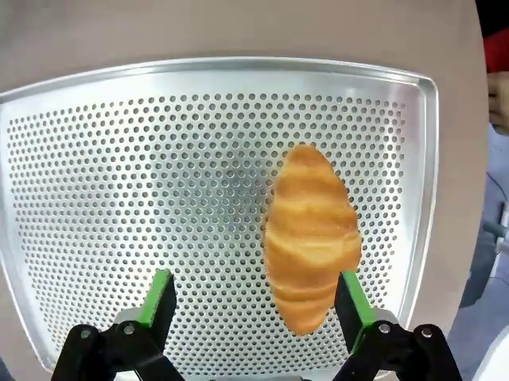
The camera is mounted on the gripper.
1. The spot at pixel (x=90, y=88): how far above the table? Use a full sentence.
Relative to the table, the height of the spot at pixel (x=90, y=88) is 0 in.
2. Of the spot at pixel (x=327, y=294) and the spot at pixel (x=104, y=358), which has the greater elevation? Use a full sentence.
The one that's higher is the spot at pixel (x=104, y=358).
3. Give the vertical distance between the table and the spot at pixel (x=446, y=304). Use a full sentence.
The spot at pixel (x=446, y=304) is 0 in above the table.
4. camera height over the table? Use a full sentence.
The lens's height over the table is 8 in.
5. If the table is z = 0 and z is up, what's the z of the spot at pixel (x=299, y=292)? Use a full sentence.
Measured up from the table, the spot at pixel (x=299, y=292) is at 2 in.
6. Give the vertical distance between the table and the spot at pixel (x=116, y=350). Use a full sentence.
The spot at pixel (x=116, y=350) is 5 in above the table.
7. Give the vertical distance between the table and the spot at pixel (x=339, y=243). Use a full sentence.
Measured up from the table, the spot at pixel (x=339, y=243) is at 2 in.
